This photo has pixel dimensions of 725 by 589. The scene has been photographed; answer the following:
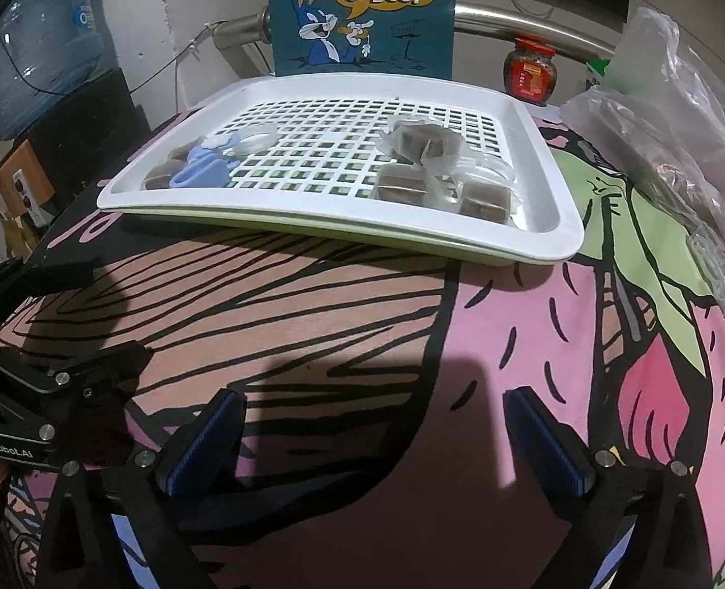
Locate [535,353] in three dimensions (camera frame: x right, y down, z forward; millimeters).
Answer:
(76, 26, 121)

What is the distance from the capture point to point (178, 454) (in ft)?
0.209

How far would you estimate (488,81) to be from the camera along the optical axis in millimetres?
411

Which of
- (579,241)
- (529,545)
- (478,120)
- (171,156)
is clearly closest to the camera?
(529,545)

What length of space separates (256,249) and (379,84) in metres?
0.241

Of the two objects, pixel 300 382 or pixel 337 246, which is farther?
pixel 337 246

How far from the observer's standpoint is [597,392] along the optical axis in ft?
0.343

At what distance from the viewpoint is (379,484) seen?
0.094 meters

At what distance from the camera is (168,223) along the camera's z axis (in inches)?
7.47

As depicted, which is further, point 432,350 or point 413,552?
point 432,350

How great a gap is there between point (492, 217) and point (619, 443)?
0.397 ft

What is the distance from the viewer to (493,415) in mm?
106

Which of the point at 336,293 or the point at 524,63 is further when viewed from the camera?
the point at 524,63

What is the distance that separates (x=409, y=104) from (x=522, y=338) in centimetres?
26.2

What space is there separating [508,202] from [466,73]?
44.2 centimetres

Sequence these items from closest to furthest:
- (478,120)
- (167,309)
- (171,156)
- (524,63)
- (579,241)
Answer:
(579,241), (167,309), (171,156), (478,120), (524,63)

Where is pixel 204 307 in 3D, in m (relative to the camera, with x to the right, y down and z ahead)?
(-0.080, 0.006, 0.144)

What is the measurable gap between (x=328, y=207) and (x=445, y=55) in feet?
1.196

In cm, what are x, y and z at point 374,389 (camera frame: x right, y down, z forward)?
(0.4, 3.7, 11.6)

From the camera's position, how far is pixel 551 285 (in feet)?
0.470

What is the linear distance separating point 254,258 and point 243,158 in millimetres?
107

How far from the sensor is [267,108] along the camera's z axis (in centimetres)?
29.0

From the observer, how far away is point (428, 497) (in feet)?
0.294
